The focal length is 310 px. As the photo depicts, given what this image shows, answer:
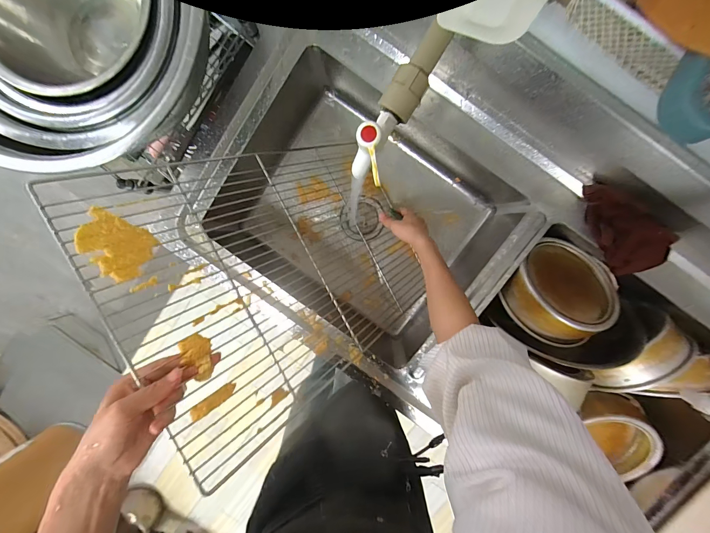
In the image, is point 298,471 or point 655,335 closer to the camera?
point 298,471

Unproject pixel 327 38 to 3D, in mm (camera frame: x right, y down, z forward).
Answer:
(-49, -400, 542)

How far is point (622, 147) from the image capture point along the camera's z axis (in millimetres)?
465

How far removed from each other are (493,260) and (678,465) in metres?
0.538

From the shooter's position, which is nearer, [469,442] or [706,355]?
[469,442]

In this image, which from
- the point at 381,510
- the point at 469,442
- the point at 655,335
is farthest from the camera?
the point at 655,335

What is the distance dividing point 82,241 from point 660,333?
90.5 centimetres

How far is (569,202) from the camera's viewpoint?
551 millimetres

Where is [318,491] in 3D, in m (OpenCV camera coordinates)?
(-0.055, 0.335, 0.461)

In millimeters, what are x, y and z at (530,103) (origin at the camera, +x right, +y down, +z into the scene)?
(273, -254, 483)

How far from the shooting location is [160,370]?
36.1 cm

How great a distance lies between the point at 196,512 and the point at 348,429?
159.4 centimetres

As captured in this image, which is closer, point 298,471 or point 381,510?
point 381,510

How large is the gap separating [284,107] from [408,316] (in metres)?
0.562

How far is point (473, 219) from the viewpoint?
2.451 feet

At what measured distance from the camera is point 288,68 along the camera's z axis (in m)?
0.558

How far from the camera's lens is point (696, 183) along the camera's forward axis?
1.358 ft

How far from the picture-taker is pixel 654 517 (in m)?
0.605

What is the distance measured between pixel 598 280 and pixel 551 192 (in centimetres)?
21.0

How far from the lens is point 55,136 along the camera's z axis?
19.15 inches

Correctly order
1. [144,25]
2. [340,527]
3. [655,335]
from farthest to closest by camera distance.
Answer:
[655,335], [144,25], [340,527]

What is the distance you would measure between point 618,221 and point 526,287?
0.179 meters

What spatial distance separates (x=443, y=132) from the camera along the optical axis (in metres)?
0.658
